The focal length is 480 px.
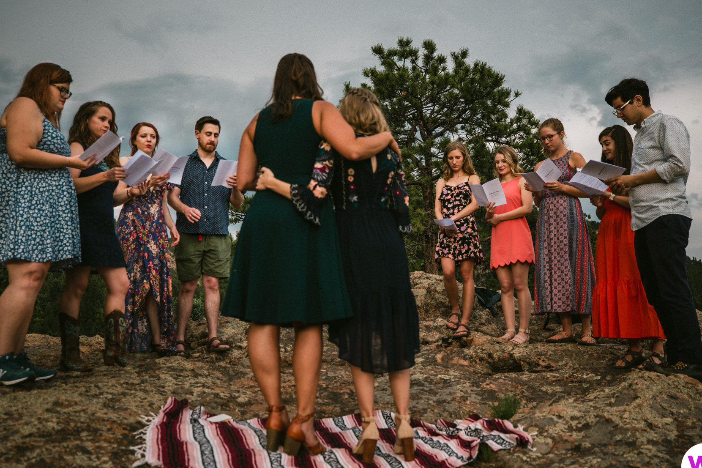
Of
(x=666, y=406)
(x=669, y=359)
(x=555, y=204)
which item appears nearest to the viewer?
(x=666, y=406)

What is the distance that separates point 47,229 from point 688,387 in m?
3.75

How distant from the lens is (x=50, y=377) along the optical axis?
2.77m

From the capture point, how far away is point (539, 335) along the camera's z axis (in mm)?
5358

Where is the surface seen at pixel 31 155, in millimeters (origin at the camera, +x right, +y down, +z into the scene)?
(-1791, -439, 2620)

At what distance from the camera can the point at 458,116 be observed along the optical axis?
10767 millimetres

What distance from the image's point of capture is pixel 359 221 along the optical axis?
2.37 meters

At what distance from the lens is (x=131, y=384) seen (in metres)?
2.94

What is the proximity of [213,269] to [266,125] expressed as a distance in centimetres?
238

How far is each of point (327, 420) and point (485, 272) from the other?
1082 cm

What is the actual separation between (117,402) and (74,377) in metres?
0.57

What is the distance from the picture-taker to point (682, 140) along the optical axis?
10.5ft

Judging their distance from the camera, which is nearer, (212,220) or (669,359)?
(669,359)

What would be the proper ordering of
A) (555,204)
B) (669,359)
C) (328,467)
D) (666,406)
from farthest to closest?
(555,204) > (669,359) > (666,406) > (328,467)

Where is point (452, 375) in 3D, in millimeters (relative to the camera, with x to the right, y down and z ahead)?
(803, 1121, 3805)

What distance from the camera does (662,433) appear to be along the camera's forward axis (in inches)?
89.0

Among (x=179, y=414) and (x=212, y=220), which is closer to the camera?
(x=179, y=414)

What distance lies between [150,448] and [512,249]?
12.2 feet

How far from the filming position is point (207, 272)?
439 centimetres

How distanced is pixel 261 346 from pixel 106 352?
1.80 m

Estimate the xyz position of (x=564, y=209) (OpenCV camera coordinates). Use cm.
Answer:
(200, -23, 458)

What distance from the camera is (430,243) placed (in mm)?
10402

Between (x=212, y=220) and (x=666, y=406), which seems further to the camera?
(x=212, y=220)
